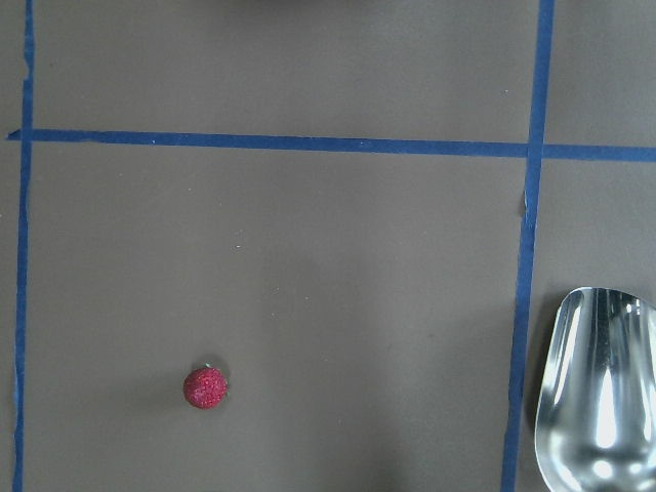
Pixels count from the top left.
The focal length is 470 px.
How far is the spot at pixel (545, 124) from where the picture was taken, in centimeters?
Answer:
33cm
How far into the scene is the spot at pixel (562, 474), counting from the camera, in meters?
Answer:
0.33m
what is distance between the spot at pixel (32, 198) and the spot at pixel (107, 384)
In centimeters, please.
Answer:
17cm
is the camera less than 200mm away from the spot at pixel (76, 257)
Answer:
no
